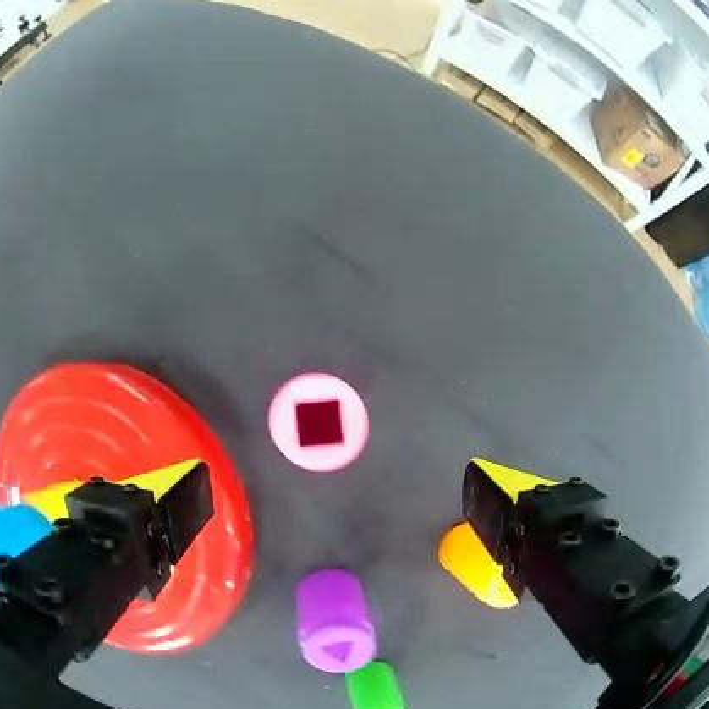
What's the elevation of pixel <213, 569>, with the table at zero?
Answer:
0.023 metres
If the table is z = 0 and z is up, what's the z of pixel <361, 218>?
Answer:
0.000 metres
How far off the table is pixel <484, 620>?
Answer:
0.000 metres
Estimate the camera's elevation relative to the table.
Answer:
0.180 metres
